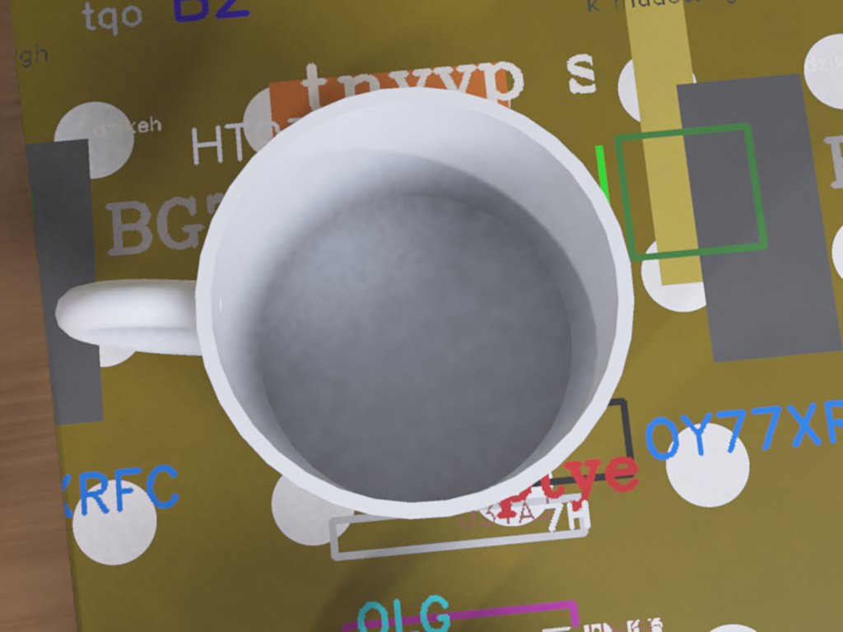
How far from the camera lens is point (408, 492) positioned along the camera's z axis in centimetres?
30.5

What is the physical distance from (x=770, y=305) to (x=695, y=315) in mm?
20

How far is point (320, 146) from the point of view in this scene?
0.26m

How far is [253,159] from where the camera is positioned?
9.55 inches

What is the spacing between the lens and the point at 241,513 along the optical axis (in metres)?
0.31

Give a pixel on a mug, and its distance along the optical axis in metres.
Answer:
(398, 303), 0.313 metres

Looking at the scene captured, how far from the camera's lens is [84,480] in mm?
309

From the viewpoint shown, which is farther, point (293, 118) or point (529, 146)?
point (293, 118)

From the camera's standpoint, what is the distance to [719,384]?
314 millimetres

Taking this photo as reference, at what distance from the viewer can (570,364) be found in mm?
310

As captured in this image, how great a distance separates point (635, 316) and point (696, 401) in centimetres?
2.7

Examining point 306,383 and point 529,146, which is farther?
point 306,383

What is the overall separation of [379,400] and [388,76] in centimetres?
8.8

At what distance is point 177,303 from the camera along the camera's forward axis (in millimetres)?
247

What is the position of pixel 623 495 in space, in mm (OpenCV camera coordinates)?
(52, 46, 309)

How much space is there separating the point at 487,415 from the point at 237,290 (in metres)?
0.08

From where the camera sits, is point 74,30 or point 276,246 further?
point 74,30

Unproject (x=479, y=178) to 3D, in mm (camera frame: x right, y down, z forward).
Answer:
(14, -33, 289)
